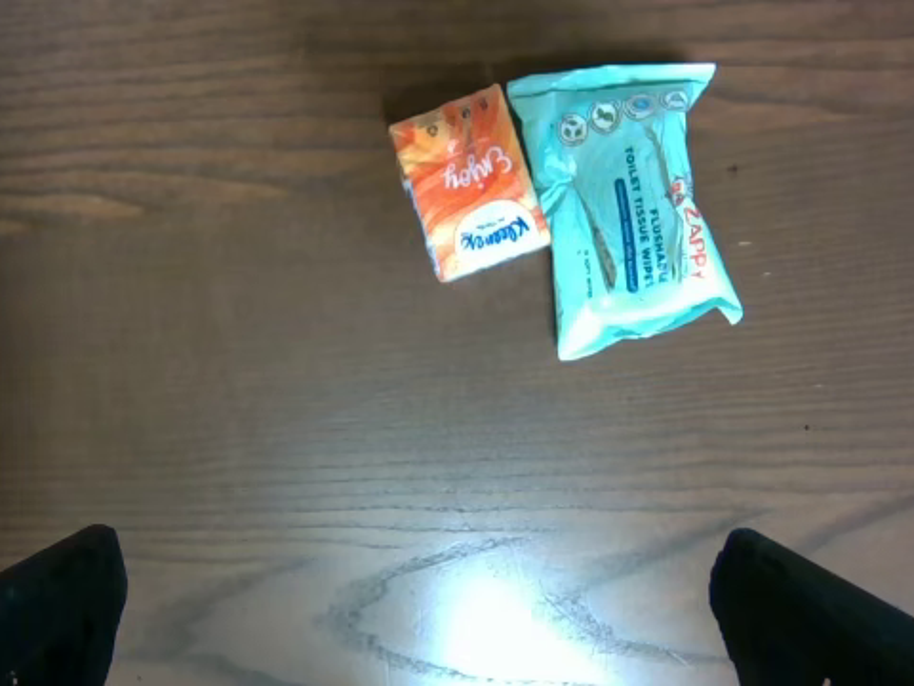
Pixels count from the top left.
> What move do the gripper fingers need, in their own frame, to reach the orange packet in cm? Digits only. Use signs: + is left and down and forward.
[-2.3, -1.9, 20.4]
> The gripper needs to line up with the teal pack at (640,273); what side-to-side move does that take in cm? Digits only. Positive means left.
-9.5
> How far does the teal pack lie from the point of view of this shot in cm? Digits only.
25.8
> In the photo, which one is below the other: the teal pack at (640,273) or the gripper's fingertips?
the gripper's fingertips
